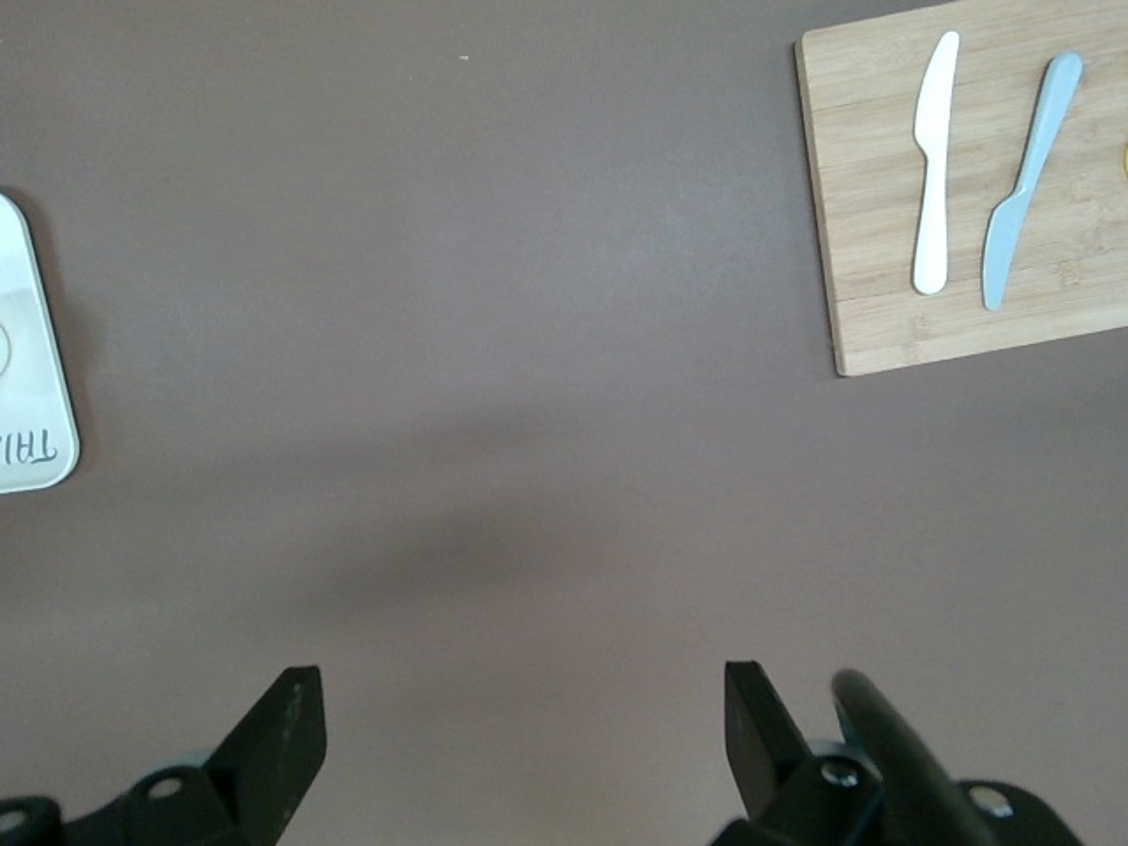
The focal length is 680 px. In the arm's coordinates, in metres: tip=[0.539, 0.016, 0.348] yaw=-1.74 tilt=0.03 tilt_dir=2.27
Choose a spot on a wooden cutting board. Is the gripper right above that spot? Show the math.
Wooden cutting board: at (866, 230)
Where the gripper would land: (557, 441)
Error right in the picture ~ 0.220 m
Error up in the picture ~ 0.150 m
Picture right, in the arm's axes = (cos(yaw), sin(yaw)) = (cos(-1.74), sin(-1.74)) = (-0.168, -0.986)
Picture up, in the arm's axes = (-sin(yaw), cos(yaw)) = (0.986, -0.168)
Move = error right * picture right + error up * picture up = 0.220 * (-0.168, -0.986) + 0.150 * (0.986, -0.168) = (0.111, -0.242) m
New position = tip + move = (0.539, 0.016) + (0.111, -0.242) = (0.650, -0.226) m
Length of the move = sqrt(0.111**2 + (-0.242)**2) = 0.266 m
Lined up (within 0.02 m)? 0.266 >= 0.02, so no
